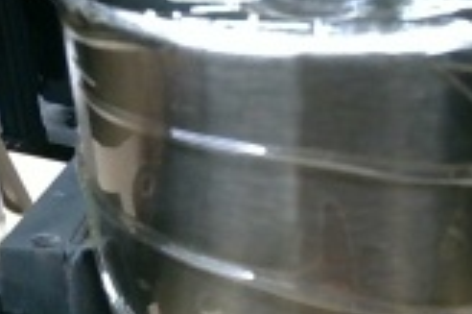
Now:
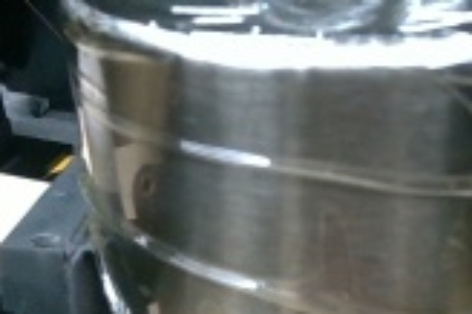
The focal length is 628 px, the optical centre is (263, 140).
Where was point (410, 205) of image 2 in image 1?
moved
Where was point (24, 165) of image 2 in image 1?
hidden
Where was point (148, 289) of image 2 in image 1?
on the gripper
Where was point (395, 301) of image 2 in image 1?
moved
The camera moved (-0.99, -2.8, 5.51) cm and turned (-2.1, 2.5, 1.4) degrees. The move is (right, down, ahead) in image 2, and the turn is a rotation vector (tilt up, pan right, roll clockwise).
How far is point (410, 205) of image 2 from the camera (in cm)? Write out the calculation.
Same point in image 1: it moved, so can't triangulate
Depth by eye: about 5.5 cm
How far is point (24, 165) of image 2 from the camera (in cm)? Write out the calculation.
Same point in image 1: hidden, so can't triangulate
Depth by eye: about 163.6 cm
